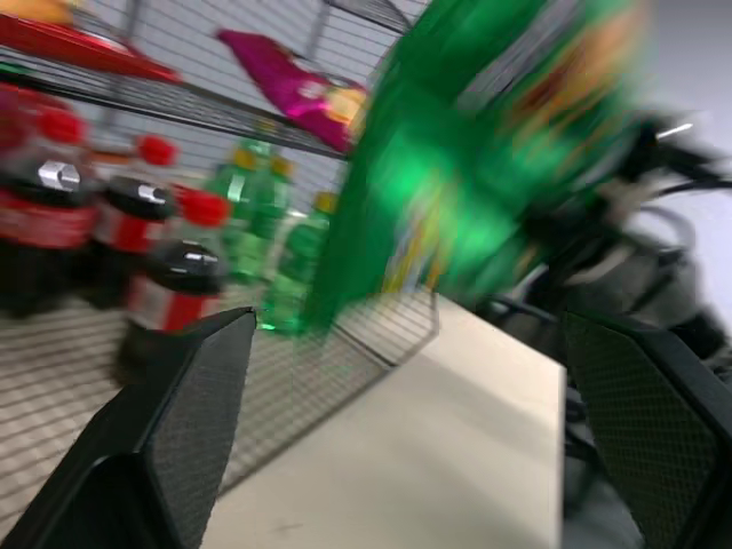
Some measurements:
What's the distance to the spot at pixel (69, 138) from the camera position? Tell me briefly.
The spot at pixel (69, 138) has a depth from the camera of 0.299 m.
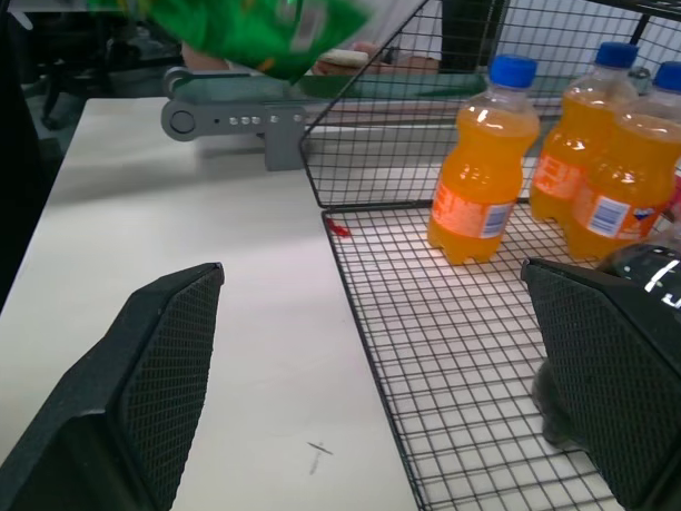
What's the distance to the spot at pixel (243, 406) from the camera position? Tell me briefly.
The spot at pixel (243, 406) has a depth from the camera of 0.251 m.
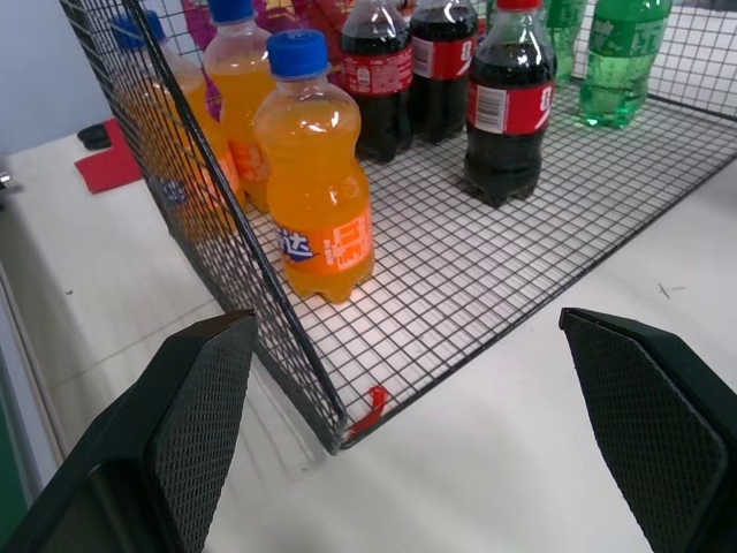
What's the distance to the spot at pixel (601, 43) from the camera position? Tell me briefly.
The spot at pixel (601, 43) has a depth from the camera of 0.389 m.
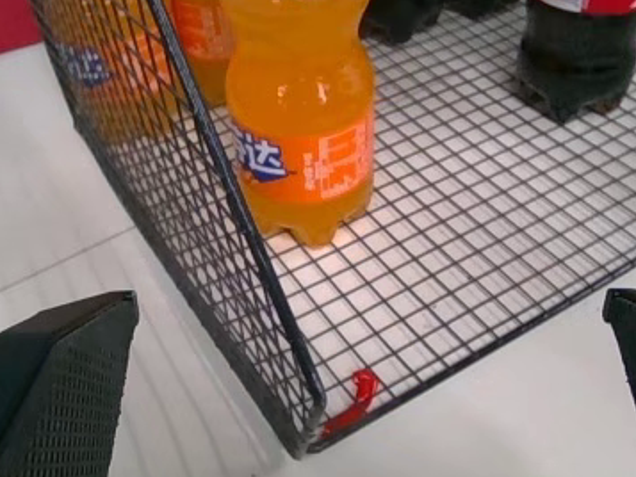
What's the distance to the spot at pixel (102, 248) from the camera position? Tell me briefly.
The spot at pixel (102, 248) has a depth from the camera of 0.324 m.
